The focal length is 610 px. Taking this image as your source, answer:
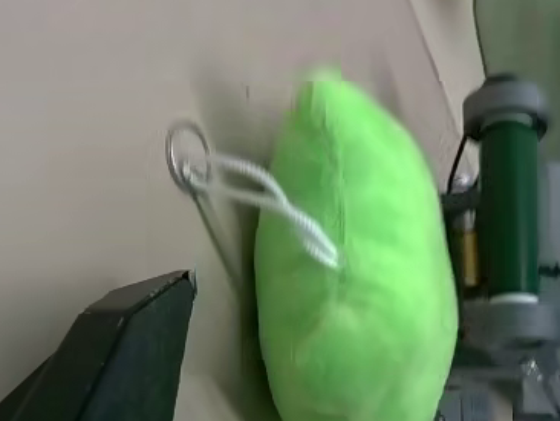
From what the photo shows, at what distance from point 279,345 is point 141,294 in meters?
0.059

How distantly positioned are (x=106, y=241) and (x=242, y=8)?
0.284 ft

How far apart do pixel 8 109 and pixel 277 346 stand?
2.90 inches

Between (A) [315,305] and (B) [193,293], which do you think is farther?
(A) [315,305]

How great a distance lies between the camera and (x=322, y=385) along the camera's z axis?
0.429ft

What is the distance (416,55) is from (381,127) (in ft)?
0.763

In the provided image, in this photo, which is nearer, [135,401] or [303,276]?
[135,401]

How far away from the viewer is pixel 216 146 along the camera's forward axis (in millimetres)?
150

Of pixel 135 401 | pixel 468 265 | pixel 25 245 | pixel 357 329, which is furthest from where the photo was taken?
pixel 468 265

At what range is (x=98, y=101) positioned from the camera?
11.7cm

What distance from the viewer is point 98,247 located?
0.111m

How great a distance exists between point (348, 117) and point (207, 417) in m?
0.075

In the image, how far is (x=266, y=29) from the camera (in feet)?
0.599

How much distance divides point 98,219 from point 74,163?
1.1cm

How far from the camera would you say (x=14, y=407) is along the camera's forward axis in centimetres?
6.6

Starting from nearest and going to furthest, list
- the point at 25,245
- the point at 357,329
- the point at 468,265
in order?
the point at 25,245 < the point at 357,329 < the point at 468,265

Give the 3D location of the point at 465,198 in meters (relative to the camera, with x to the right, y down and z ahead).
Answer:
(0.083, -0.006, 0.266)

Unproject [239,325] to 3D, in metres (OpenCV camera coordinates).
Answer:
(-0.010, 0.028, 0.149)

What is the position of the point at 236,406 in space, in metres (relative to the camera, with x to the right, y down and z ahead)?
(-0.010, 0.046, 0.142)

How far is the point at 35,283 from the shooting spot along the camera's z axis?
0.099 meters

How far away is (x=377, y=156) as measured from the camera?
14.4 centimetres

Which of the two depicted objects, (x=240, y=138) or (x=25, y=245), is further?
(x=240, y=138)

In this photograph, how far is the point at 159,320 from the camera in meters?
0.086
